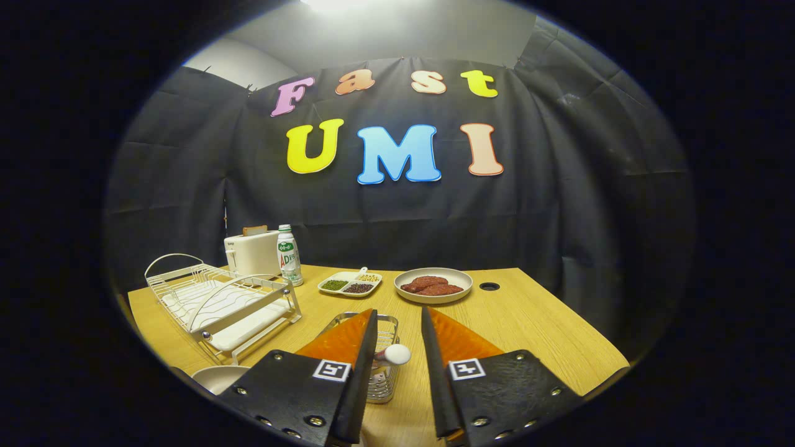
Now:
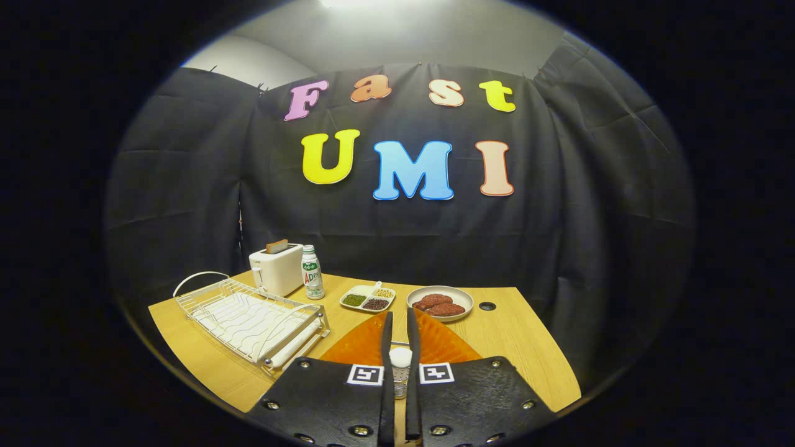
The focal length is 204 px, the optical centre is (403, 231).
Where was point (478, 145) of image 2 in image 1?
[463, 128]
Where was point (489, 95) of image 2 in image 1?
[471, 83]
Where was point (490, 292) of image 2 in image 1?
[490, 273]
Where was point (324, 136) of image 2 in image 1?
[309, 127]
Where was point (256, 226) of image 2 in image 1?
[241, 220]
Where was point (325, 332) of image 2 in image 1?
[295, 317]
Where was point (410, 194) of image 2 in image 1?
[395, 176]
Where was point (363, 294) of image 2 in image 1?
[345, 279]
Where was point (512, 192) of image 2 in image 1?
[501, 171]
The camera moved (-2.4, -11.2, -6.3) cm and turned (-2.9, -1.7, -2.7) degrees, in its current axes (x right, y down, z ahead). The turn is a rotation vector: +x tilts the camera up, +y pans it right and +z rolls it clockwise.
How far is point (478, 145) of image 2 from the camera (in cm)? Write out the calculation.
In image 1: (463, 128)
Lens distortion: too large to triangulate
Estimated depth ≈ 80.4 cm
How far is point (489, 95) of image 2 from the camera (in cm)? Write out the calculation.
In image 1: (471, 83)
Lens distortion: too large to triangulate
Estimated depth ≈ 76.3 cm
